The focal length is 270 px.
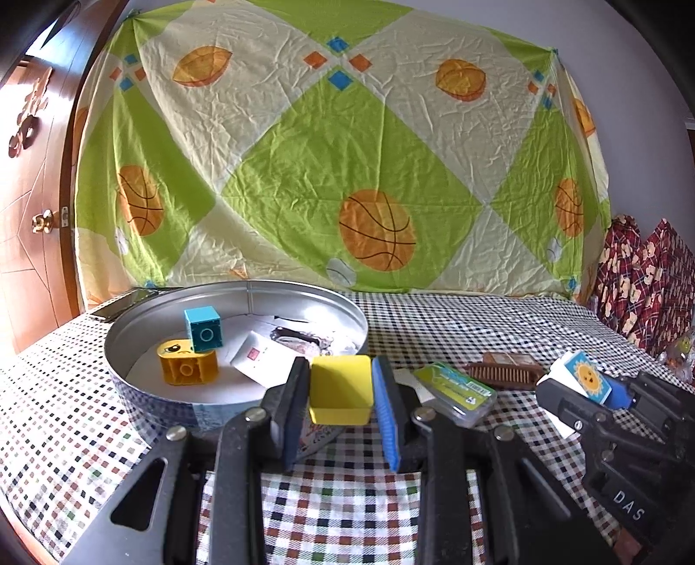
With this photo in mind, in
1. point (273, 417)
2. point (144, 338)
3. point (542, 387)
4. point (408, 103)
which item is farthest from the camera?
point (408, 103)

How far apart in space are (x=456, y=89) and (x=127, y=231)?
2.574 ft

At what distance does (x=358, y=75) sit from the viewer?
1.263 ft

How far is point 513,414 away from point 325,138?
1.653ft

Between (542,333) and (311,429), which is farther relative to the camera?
(542,333)

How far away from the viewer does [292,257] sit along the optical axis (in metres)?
0.519

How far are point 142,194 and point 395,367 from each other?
58.6 centimetres

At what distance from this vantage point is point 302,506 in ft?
0.409

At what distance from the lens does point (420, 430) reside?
0.073m

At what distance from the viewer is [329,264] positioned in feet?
1.728

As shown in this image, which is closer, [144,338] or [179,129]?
[144,338]

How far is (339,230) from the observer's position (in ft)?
1.601

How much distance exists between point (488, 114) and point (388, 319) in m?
0.508

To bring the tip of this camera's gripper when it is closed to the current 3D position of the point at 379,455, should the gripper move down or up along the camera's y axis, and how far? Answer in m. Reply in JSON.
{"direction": "down", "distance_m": 0.082}

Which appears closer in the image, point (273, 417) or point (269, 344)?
point (273, 417)

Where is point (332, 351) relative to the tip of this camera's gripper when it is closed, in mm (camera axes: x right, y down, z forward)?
(-8, 25, 157)

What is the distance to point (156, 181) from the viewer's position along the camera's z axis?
1.382 ft

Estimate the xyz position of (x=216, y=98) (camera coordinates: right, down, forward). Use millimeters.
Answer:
(-246, -394, 374)

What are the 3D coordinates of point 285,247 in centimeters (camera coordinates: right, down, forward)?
(-10.6, -9.8, 50.8)

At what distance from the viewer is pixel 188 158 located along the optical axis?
42.1 cm

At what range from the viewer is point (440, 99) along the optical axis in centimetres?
40.7

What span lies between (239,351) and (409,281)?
398 mm

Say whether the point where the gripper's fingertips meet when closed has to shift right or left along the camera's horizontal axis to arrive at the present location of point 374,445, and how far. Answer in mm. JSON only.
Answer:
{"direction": "right", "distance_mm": 27}

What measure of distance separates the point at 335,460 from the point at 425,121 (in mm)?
559

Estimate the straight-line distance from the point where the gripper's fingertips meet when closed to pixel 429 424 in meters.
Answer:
0.065

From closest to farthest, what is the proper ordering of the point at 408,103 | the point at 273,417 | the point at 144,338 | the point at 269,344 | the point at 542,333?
the point at 273,417
the point at 269,344
the point at 144,338
the point at 542,333
the point at 408,103

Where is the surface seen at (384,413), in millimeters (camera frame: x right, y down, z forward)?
(16, 41, 86)
